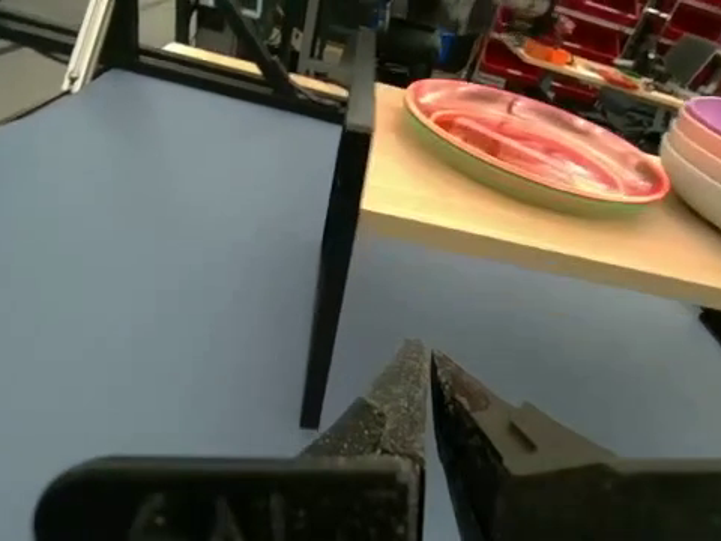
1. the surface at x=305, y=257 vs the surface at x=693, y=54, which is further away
The surface at x=693, y=54
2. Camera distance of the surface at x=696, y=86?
316.9 cm
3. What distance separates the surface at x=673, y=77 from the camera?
317.1 cm
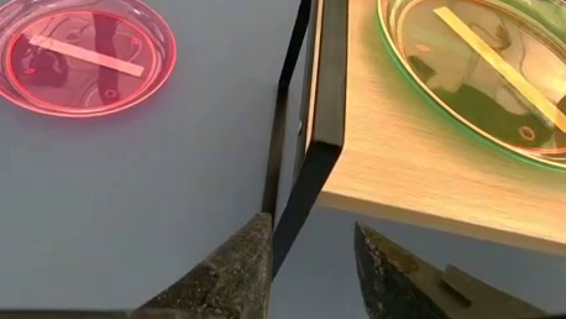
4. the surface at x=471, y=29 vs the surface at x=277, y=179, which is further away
The surface at x=277, y=179
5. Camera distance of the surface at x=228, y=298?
6.2 cm
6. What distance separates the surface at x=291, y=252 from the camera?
29.4 cm
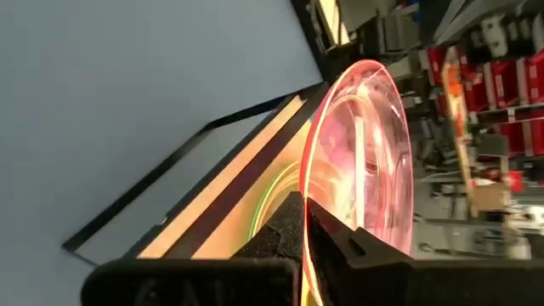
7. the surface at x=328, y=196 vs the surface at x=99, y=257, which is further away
The surface at x=99, y=257
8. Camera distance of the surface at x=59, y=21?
24.2 cm
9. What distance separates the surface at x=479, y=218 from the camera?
315.8 cm
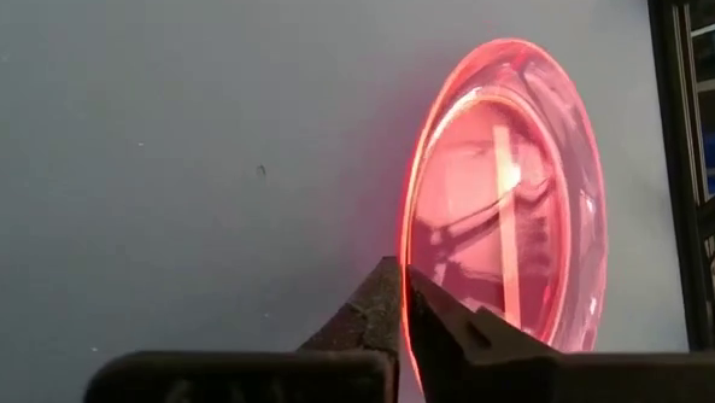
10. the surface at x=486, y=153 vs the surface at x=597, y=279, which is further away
The surface at x=597, y=279
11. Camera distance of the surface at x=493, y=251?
16.6 cm
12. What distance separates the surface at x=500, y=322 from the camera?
6.8 cm
